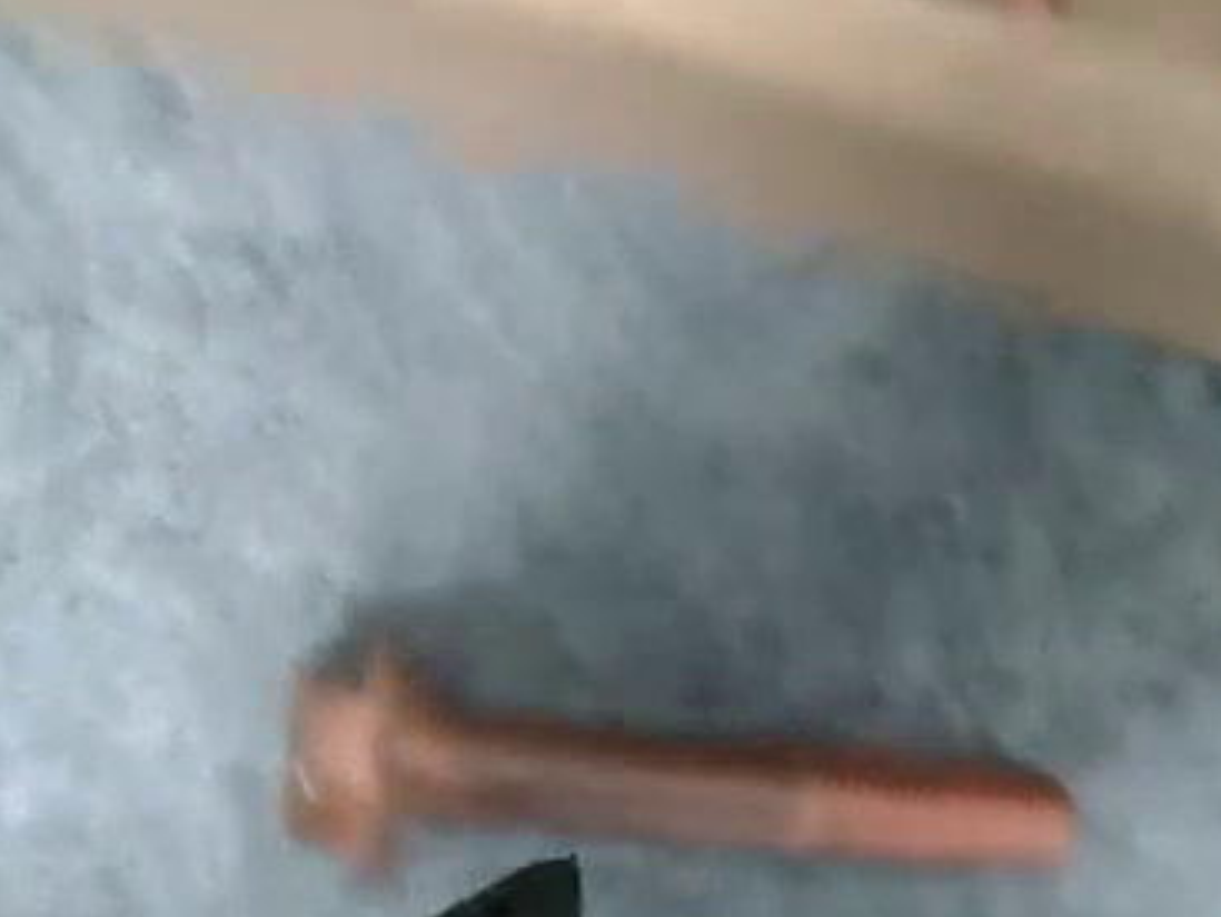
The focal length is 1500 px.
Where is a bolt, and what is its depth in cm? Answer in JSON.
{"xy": [682, 788], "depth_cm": 13.7}
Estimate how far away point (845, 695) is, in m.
0.15
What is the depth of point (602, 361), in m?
0.14
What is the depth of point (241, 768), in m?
0.14
